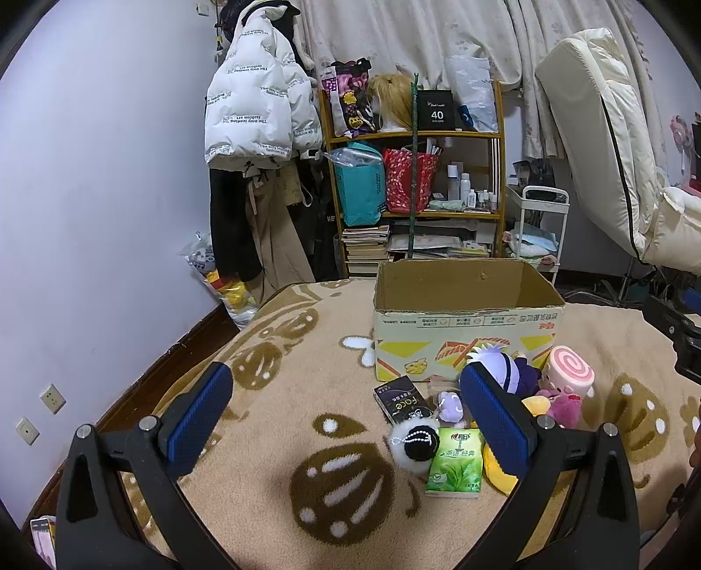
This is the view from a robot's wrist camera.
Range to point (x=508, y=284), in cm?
38.9 cm

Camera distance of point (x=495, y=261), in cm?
37.8 cm

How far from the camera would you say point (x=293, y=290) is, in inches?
24.8 in

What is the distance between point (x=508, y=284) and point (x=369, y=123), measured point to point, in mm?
860 mm

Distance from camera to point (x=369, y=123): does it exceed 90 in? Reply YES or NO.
NO

